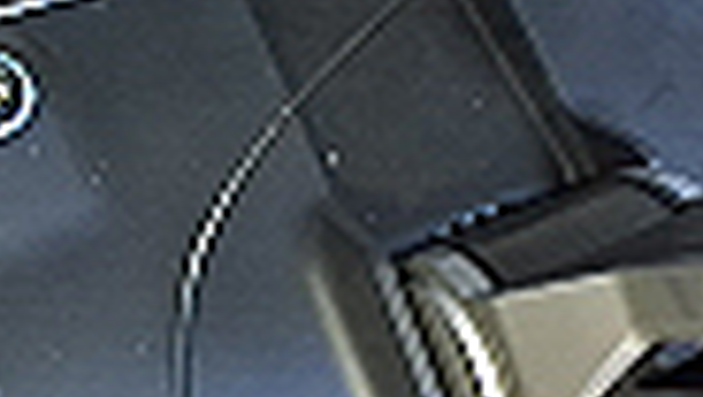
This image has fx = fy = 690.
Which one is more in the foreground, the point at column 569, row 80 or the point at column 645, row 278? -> The point at column 645, row 278.
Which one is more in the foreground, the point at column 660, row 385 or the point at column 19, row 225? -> The point at column 660, row 385.
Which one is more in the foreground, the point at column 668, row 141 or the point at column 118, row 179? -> The point at column 118, row 179.
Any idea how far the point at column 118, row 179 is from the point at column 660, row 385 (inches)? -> ~12.2 in.
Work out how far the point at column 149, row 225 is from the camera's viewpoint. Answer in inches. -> ~15.9 in.
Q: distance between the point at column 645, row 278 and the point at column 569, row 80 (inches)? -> ~11.3 in.
